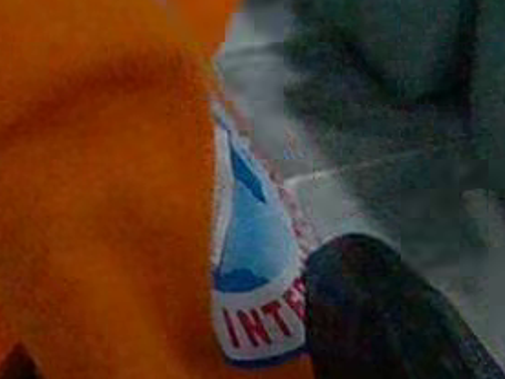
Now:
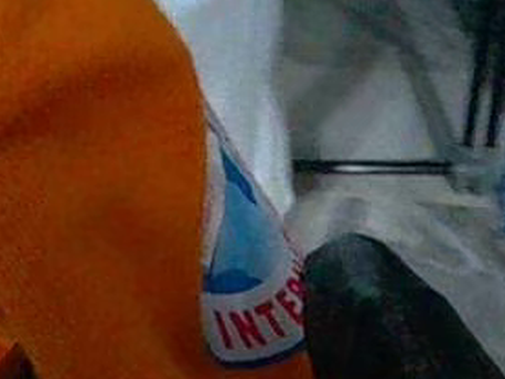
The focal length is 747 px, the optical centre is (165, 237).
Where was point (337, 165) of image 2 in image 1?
hidden
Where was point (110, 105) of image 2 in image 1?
moved
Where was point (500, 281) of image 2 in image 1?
[254, 102]
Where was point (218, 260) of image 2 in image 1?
moved
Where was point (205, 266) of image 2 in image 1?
moved
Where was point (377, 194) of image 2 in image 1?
hidden
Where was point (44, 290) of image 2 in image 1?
moved
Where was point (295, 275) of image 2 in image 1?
on the gripper
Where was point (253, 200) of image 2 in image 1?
on the gripper
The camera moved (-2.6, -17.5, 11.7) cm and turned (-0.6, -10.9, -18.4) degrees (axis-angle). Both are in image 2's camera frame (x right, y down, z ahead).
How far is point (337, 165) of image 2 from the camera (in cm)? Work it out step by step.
In image 1: hidden, so can't triangulate
Estimated depth: about 102.4 cm
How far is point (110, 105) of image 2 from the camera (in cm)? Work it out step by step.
In image 1: it moved, so can't triangulate
Estimated depth: about 7.0 cm
